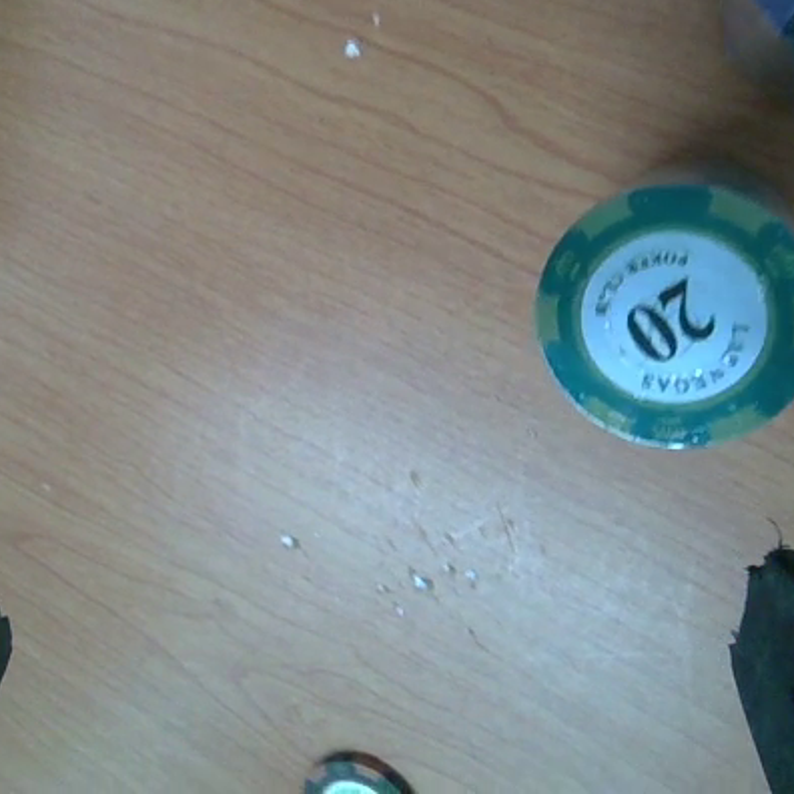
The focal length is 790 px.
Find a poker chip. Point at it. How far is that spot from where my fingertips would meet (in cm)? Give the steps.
Where the fingertips would meet: at (364, 590), depth ~ 9.5 cm
Poker chip: at (678, 317), depth ~ 11.4 cm
Ahead = object depth - fingertip depth = 11.4 - 9.5 = 1.9 cm
Right of the fingertips ~ 4.6 cm
Down from the fingertips ~ -3.3 cm
Straight-line distance = sqrt(ahead**2 + right**2 + down**2) = sqrt(1.9**2 + 4.6**2 + (-3.3)**2) = 6.0 cm
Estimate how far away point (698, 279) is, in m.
0.112
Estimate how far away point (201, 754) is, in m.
0.267
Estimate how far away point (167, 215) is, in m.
0.229
